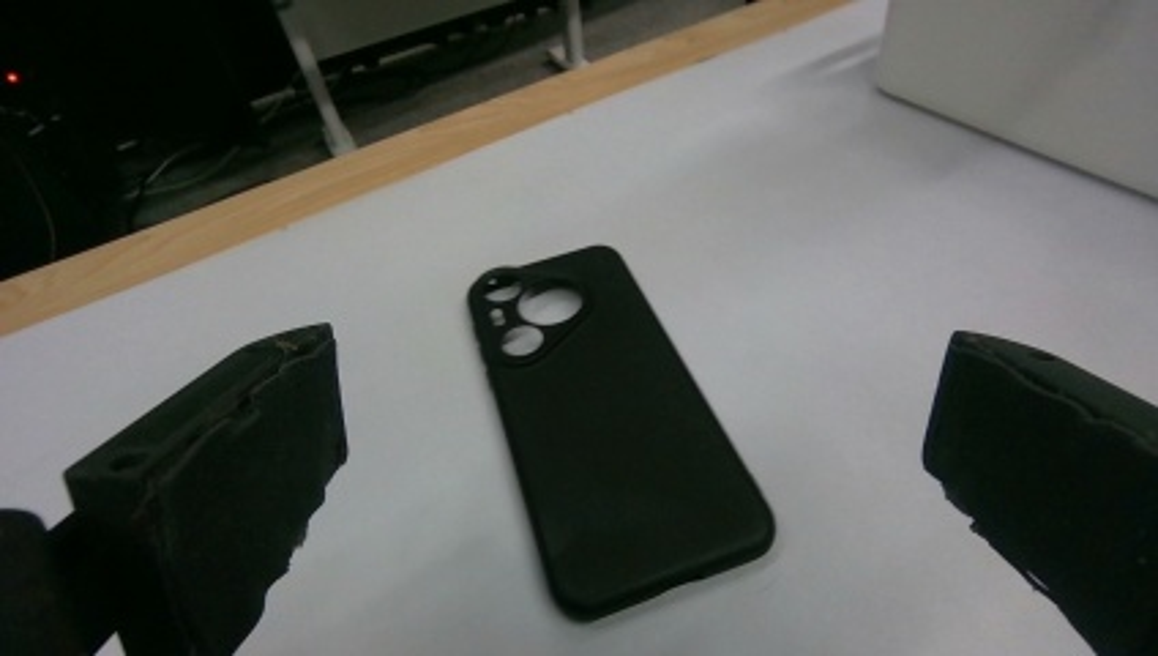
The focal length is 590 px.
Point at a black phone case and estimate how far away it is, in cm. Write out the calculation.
Pixel: (615, 422)
Edges: (513, 454), (699, 392)
Size in the image = sqrt((699 - 513)**2 + (454 - 392)**2) = 196 px
Real size ~ 7.4 cm
Distance from the camera = focal length * real size / size in the image = 590 * 7.4 / 196 = 22.3 cm
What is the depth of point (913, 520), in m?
0.20
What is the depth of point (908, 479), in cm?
20.5
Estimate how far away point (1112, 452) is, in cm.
6.3
